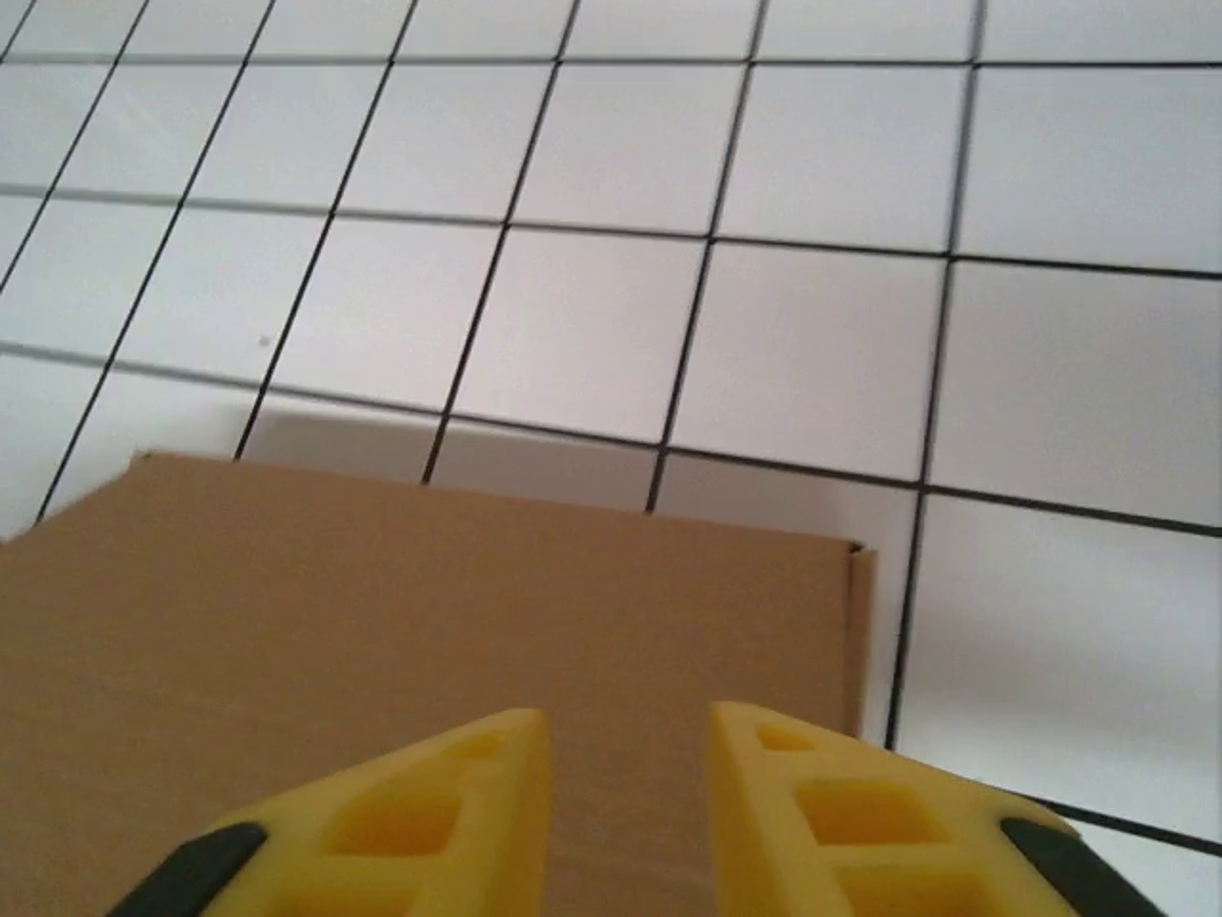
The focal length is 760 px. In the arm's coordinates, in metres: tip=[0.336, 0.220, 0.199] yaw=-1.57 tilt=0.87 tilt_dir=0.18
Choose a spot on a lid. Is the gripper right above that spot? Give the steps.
Lid: pixel (422, 612)
Spot straight below the gripper: (743, 763)
Error right in the image ~ -0.086 m
Error up in the image ~ 0.043 m
Image right, in the arm's axes = (cos(yaw), sin(yaw)) = (cos(-1.57), sin(-1.57)) = (0.001, -1.000)
Image up, in the arm's axes = (-sin(yaw), cos(yaw)) = (1.000, 0.001)
Move = error right * image right + error up * image up = -0.086 * (0.001, -1.000) + 0.043 * (1.000, 0.001) = (0.043, 0.086) m
Target = tip + move = (0.336, 0.220) + (0.043, 0.086) = (0.379, 0.306) m
Distance to move = sqrt(0.043**2 + 0.086**2) = 0.096 m
Lined up (within 0.02 m)? 0.096 >= 0.02, so no
